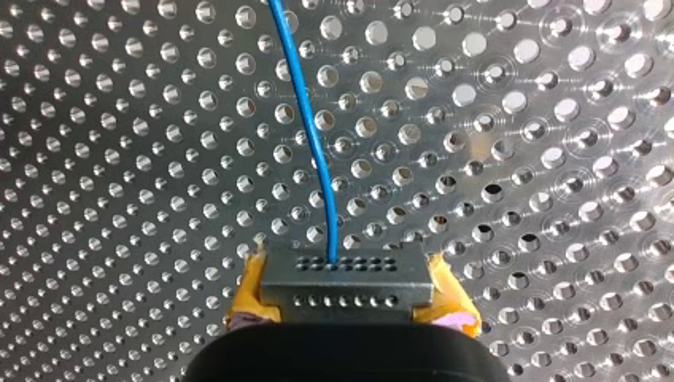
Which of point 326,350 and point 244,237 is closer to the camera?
point 326,350

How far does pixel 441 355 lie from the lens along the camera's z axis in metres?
0.08

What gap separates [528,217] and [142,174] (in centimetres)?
20.0

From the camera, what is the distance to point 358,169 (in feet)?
0.75

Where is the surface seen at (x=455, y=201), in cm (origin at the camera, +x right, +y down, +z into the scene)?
(5.3, -0.1, 21.9)

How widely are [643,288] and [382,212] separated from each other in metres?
0.12

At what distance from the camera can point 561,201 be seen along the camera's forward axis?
0.21m

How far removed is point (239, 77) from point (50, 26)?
0.353ft

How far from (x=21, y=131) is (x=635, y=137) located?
313 mm

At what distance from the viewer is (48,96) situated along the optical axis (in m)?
0.26

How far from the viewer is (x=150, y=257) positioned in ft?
0.95

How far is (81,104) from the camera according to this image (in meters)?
0.26

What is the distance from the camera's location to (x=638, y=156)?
19.0 cm

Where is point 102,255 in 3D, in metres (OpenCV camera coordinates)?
(-0.146, 0.032, 0.297)

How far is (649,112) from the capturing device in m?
0.18

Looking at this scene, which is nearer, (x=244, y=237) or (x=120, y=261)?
(x=244, y=237)

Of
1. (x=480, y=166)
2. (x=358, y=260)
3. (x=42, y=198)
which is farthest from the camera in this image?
(x=42, y=198)

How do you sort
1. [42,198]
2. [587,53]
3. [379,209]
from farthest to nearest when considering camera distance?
[42,198] → [379,209] → [587,53]

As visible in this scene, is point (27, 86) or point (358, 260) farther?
point (27, 86)

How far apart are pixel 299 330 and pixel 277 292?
3.4 cm

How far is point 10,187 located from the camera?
0.977 feet

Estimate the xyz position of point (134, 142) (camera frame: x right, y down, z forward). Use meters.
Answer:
(-0.110, -0.033, 0.258)

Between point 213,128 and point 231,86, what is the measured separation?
2.3cm
